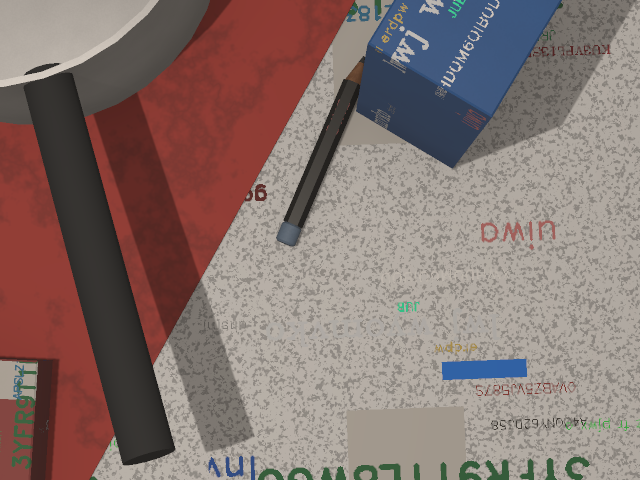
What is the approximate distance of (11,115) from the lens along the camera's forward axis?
66.9cm

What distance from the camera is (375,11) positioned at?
0.708 m

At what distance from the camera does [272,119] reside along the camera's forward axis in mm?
702

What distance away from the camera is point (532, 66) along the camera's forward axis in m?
0.707

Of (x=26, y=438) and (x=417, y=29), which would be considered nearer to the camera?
(x=417, y=29)

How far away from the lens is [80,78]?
2.015ft

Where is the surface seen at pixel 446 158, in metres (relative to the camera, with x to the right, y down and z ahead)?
(0.063, -0.040, 0.684)

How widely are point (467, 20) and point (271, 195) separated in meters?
0.187

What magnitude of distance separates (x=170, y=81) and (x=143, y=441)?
0.737ft

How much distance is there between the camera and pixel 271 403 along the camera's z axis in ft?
2.274

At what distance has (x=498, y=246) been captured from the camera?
2.295 ft

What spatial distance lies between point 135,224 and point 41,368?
8.7 centimetres

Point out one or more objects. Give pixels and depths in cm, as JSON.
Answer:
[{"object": "pencil", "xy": [321, 157], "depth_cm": 69.3}]

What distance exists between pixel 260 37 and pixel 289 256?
0.113 metres

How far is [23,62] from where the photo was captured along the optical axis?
0.700 m

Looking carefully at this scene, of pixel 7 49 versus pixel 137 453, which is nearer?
pixel 137 453

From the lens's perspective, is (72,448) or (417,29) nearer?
(417,29)

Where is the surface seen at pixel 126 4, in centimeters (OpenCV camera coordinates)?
(-9.8, -12.0, 70.2)
